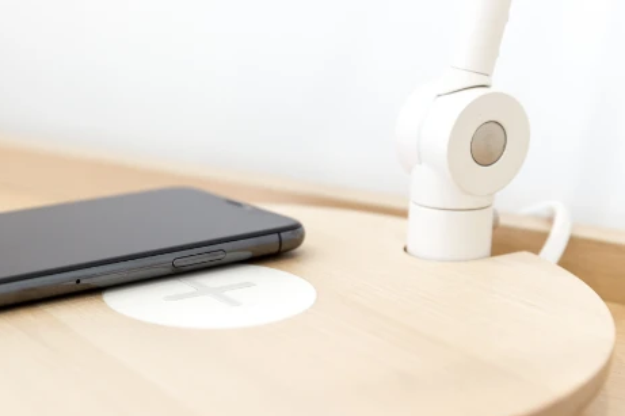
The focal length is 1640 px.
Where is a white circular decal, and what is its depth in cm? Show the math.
Pixel: (214, 297)
Opposite edges: (106, 302), (315, 294)
Apparent span = sqrt((315 - 106)^2 + (302 - 294)^2) = 209 px
Physical span: about 5.3 cm
Distance = focal length * physical span / apparent span = 1640 * 5.3 / 209 = 41.6 cm
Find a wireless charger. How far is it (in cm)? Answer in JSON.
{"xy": [247, 385], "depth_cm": 36.5}
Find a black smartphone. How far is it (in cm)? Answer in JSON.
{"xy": [18, 256], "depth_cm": 42.4}
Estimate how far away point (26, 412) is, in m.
0.351
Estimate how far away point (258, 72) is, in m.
0.570
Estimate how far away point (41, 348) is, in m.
0.383
